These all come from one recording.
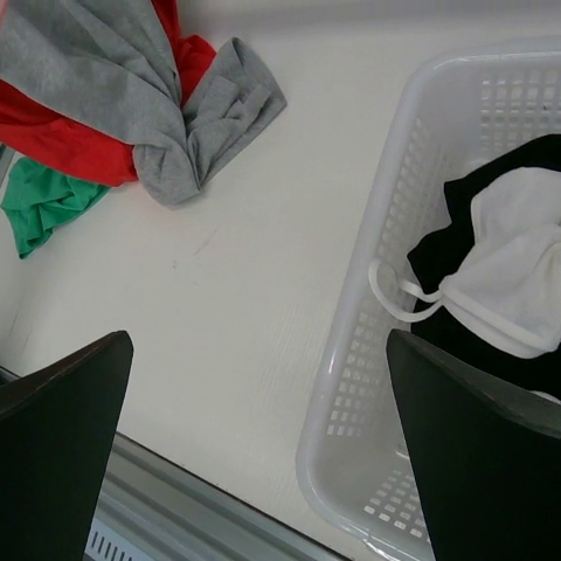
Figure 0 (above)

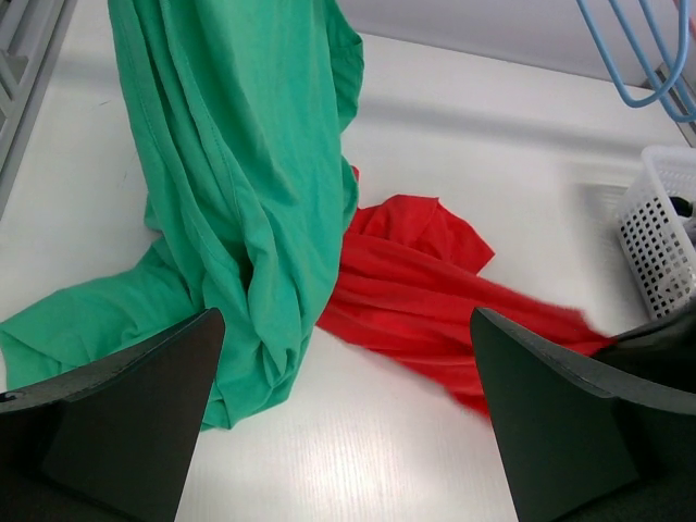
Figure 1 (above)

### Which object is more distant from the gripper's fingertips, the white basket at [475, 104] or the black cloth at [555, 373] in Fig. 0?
The white basket.

